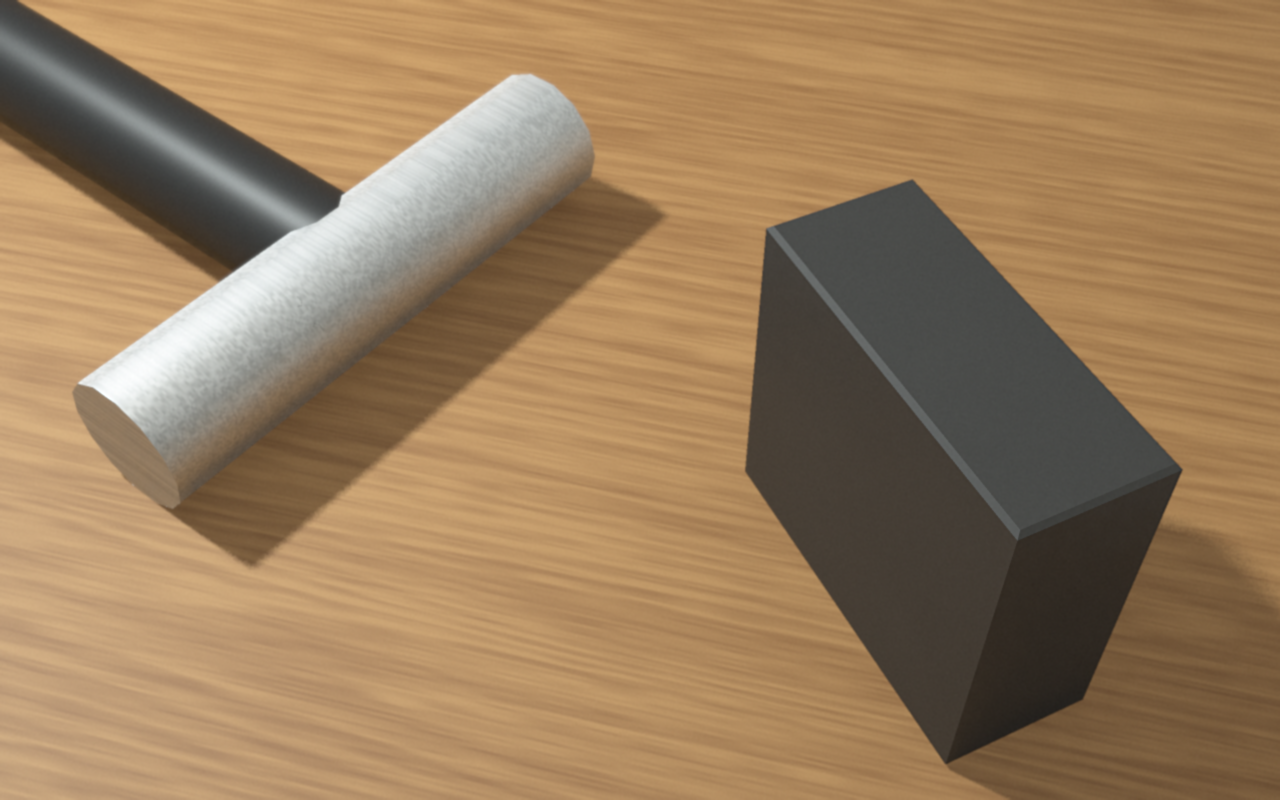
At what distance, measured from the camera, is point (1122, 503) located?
19.5cm

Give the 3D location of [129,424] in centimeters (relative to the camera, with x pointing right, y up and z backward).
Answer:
(-8.5, -0.4, -24.9)

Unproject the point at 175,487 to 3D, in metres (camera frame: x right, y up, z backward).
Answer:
(-0.078, -0.015, -0.254)

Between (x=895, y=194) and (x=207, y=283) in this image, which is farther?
(x=207, y=283)

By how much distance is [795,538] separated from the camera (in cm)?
25.9

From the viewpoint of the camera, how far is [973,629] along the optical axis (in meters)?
0.21

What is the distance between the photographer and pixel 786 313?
0.756 feet

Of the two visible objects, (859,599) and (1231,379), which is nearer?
(859,599)

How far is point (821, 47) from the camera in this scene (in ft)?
1.17

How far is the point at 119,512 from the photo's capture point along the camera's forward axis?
265 mm

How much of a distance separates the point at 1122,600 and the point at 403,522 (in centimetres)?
12.1

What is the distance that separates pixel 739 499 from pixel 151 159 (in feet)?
0.44

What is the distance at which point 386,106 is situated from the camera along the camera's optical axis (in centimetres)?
34.2

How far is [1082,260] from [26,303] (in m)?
0.21

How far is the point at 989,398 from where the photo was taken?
203 mm

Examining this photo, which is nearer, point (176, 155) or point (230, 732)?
point (230, 732)

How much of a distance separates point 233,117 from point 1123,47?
0.685 feet
